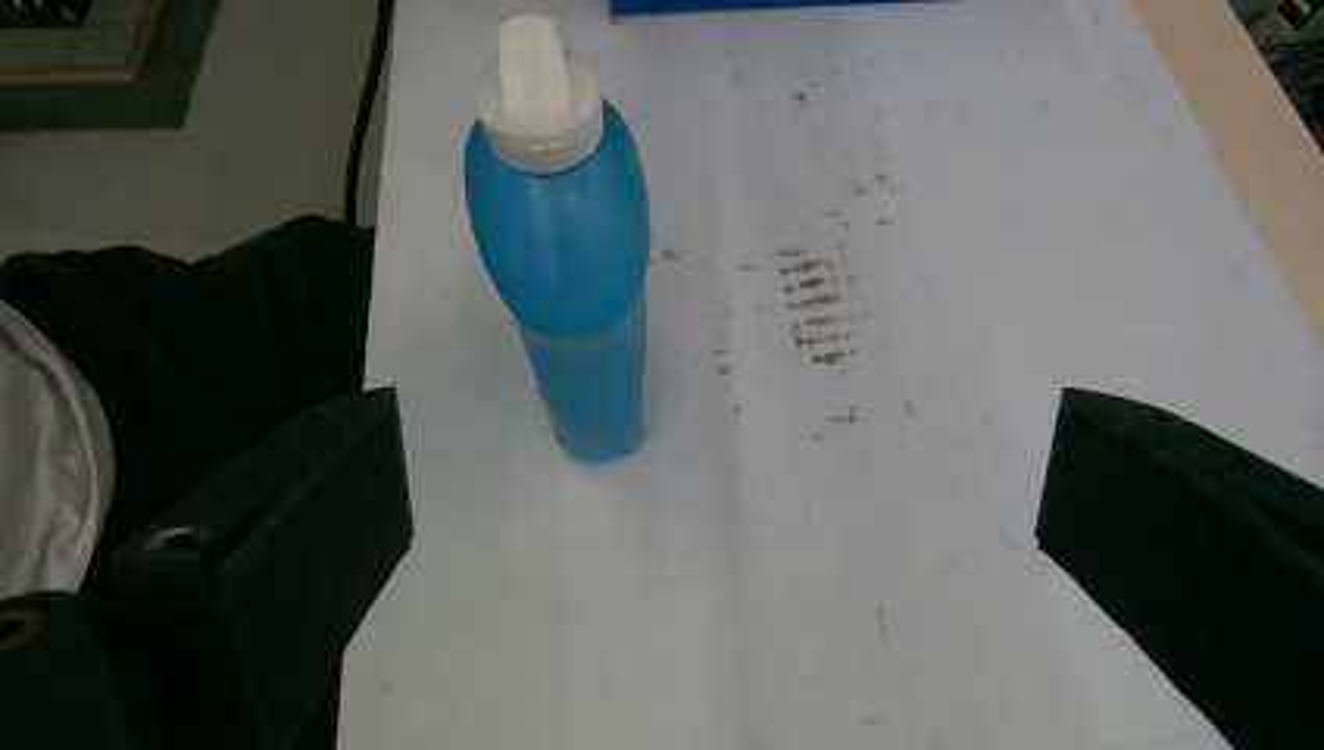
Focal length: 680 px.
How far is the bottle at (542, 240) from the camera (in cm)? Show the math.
Actual size ≈ 5.0 cm
Edges: (477, 247), (648, 229)
Size in pixels = √((648 − 477)² + (247 − 229)²) = 172 px
Depth = focal length × actual size / size in pixels = 680 × 5.0 / 172 = 19.8 cm
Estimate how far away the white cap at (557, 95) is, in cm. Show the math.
Actual size ≈ 3.1 cm
Edges: (479, 95), (601, 95)
Size in pixels = 601 − 479 = 122 px
Depth = focal length × actual size / size in pixels = 680 × 3.1 / 122 = 17.3 cm
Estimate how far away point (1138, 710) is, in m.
0.288
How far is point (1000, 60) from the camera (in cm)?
44.1
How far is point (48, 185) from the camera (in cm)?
119.0
